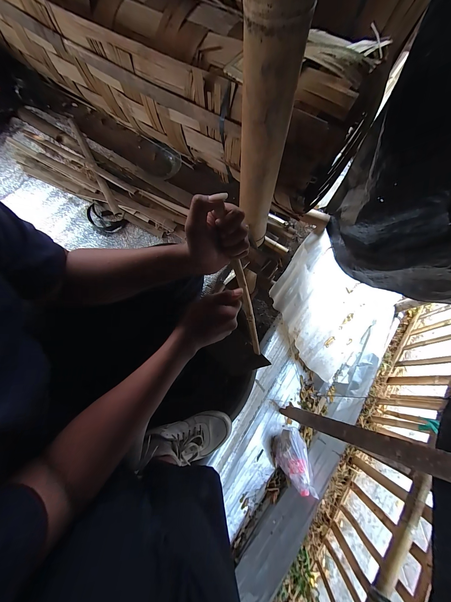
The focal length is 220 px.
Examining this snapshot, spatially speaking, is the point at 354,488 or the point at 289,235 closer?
the point at 354,488

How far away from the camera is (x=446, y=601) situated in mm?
411

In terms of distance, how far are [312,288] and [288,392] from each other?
1.727ft

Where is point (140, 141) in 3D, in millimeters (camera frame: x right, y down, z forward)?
(-294, -550, 772)

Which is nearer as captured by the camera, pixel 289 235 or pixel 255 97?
pixel 255 97

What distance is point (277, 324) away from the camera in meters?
1.024

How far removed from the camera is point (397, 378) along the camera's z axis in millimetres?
1070

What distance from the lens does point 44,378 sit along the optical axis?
316mm

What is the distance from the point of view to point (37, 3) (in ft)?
1.639

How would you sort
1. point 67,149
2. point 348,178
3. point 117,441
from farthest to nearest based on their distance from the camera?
point 348,178 > point 67,149 > point 117,441

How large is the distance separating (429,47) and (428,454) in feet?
2.696

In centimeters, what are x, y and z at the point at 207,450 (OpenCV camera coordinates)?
(-4.9, 39.8, 59.4)

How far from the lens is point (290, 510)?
887 mm

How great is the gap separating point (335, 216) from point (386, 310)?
1.787 ft

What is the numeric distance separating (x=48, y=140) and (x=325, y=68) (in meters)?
0.838

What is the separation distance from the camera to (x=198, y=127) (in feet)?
1.711

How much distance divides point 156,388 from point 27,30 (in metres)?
0.954

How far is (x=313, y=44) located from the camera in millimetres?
422

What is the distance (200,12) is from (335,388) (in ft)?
4.322

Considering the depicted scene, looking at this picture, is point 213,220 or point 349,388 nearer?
point 213,220

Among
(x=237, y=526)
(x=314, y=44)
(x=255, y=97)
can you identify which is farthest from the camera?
(x=237, y=526)

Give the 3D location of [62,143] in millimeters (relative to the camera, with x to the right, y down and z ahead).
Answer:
(-536, -519, 736)

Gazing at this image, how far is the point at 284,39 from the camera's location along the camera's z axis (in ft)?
0.887
